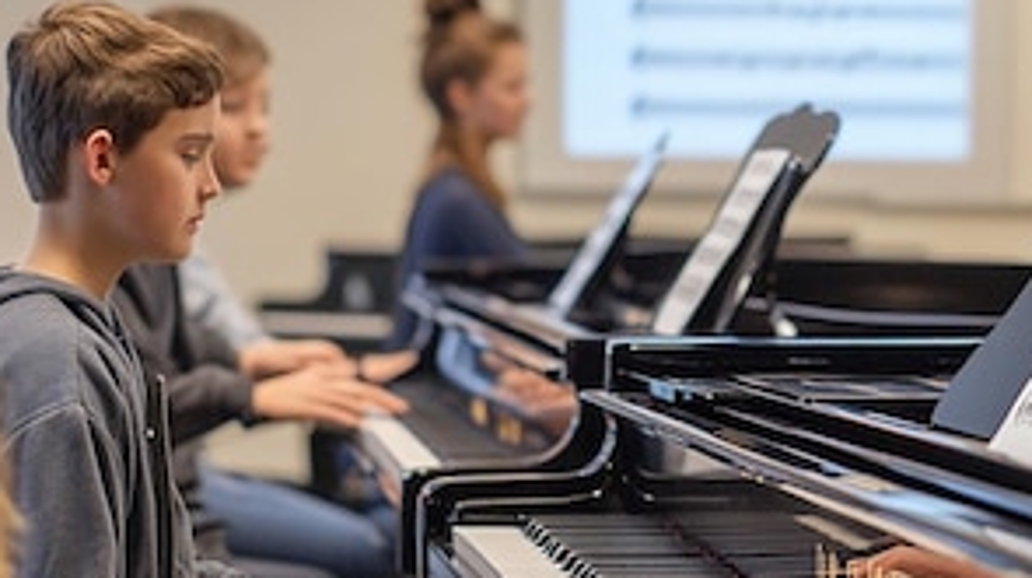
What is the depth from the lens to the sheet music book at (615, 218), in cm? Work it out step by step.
Edges: (669, 134), (552, 314)
True span across the line of sight ≈ 37.1 cm
Span in pixels = √((669 - 552)² + (314 - 134)²) = 215 px
Focal length ≈ 2130 px
Depth = focal length · true span / span in pixels = 2130 · 37.1 / 215 = 367.5 cm
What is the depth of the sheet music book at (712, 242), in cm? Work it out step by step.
Edges: (776, 148), (663, 335)
True span across the line of sight ≈ 30.1 cm
Span in pixels = √((776 - 663)² + (335 - 148)²) = 218 px
Depth = focal length · true span / span in pixels = 2130 · 30.1 / 218 = 294.1 cm
